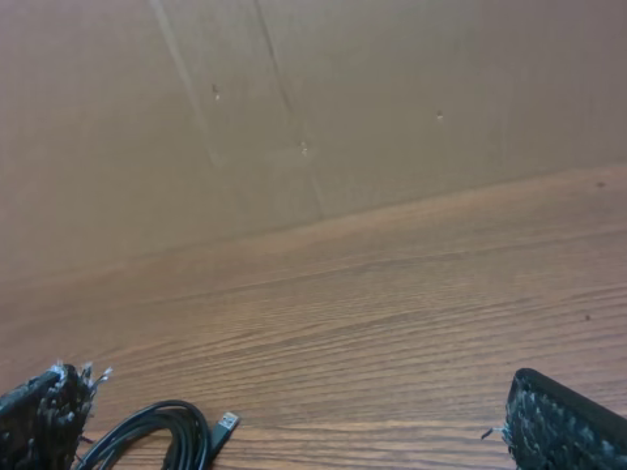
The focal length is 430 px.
- How far does the spot at (x=625, y=285) lie from the point of view of this shot, in cm? Answer in JSON.
- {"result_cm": 35}
- How far does the camera sit from the spot at (x=580, y=184), in cm? Answer in JSON.
- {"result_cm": 52}
- How far does the spot at (x=284, y=223) sit from the spot at (x=179, y=182), in cm? Answer in JSON.
- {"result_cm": 18}
- Find how much deeper the spot at (x=179, y=182) is than the spot at (x=568, y=253) in this image. [cm] Answer in JSON.
- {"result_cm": 28}
- dist the spot at (x=345, y=287) to the spot at (x=580, y=184), in cm? Answer in JSON.
- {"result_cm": 32}
- What distance separates the spot at (x=345, y=287) from the camera, in cm? Answer in JSON.
- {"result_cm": 47}
